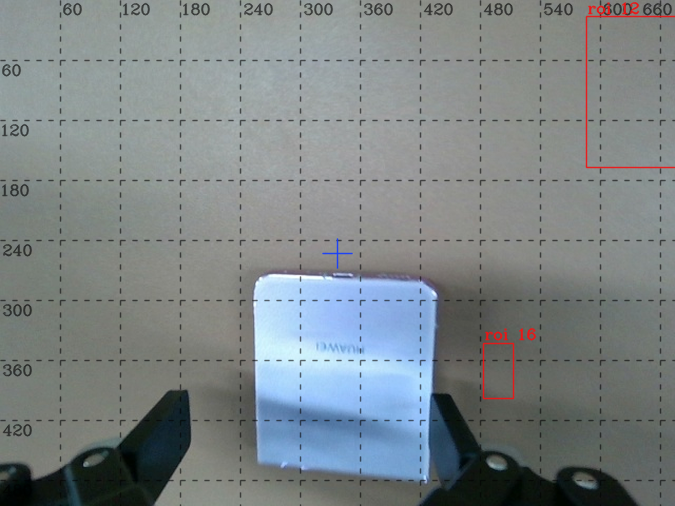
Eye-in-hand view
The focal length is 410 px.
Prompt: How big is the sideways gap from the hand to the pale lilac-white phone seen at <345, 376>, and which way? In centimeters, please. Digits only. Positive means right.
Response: 1.3

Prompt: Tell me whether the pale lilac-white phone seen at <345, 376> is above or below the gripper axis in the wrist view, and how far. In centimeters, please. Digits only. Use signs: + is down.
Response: -0.9

